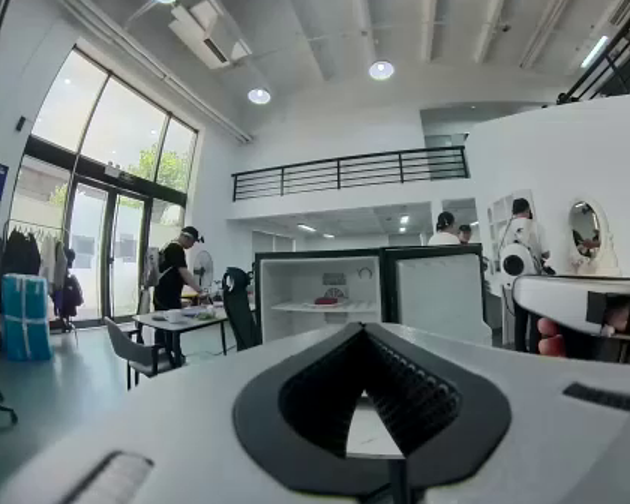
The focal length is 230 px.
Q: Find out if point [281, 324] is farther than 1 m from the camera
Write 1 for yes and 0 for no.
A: 0
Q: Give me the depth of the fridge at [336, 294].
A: It's about 0.85 m away.
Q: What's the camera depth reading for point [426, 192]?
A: It's roughly 4.30 m from the lens.
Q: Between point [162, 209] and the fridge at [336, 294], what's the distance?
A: Roughly 4.82 m in a straight line.
